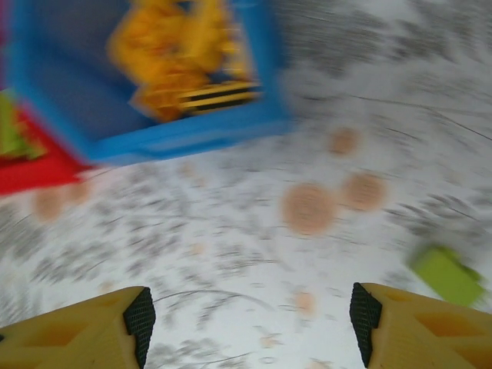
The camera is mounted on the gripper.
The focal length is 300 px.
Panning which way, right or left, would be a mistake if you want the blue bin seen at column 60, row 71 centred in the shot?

right

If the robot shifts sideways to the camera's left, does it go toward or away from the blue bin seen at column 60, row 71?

toward

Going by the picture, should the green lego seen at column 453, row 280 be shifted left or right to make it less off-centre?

left

